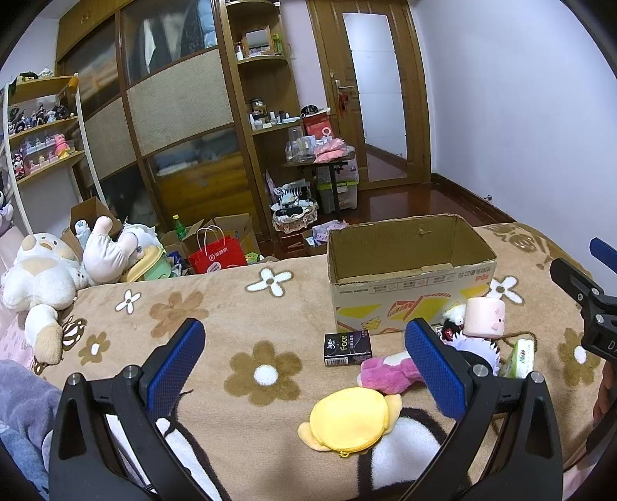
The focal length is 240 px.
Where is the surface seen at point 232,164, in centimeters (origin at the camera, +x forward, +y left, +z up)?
(131.1, 43.6, 51.9)

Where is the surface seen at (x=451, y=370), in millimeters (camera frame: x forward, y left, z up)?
(63, -50, -41)

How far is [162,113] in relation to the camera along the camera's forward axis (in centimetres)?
102.5

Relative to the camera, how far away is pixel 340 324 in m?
0.317

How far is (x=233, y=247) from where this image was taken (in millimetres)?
1021

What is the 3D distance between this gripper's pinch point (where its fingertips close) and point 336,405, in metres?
0.162

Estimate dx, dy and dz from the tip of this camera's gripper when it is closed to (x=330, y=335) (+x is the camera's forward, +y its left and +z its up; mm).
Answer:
(194, -36, -85)

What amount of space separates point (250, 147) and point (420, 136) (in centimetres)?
152.7

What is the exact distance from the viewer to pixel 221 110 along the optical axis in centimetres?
107.8

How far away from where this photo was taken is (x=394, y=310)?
0.976 feet

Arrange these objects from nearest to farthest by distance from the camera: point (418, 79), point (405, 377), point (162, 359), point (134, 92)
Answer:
point (162, 359) < point (405, 377) < point (134, 92) < point (418, 79)

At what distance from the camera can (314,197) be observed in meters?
1.653

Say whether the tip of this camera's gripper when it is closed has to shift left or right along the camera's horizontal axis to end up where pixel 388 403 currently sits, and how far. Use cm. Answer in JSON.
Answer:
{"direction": "right", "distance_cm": 9.3}

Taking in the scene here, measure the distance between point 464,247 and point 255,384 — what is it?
403mm

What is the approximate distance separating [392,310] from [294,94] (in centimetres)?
146.7

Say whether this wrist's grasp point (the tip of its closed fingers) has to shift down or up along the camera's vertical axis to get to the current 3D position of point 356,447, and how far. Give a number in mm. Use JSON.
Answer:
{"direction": "down", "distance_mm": 164}

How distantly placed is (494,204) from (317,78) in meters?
1.620

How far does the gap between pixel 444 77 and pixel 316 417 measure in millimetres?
2225

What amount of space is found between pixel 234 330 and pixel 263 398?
0.147 metres

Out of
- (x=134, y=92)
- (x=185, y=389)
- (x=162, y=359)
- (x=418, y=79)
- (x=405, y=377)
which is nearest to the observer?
(x=162, y=359)

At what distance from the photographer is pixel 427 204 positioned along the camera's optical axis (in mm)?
1654

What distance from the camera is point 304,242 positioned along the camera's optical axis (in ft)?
4.183

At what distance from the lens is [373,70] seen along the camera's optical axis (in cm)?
149.6

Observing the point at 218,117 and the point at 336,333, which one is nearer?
the point at 336,333

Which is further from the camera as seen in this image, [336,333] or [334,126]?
[334,126]

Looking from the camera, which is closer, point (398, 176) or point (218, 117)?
point (218, 117)

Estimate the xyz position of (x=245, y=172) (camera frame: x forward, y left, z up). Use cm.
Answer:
(133.2, 35.9, 47.4)
